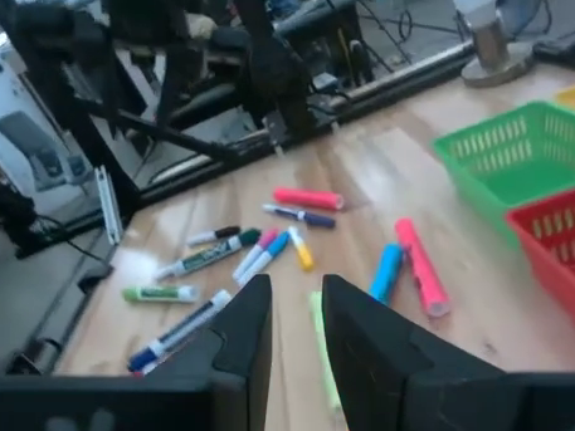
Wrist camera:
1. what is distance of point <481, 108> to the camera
58.5 cm
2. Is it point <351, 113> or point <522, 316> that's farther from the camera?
point <351, 113>
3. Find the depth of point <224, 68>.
37.8 cm
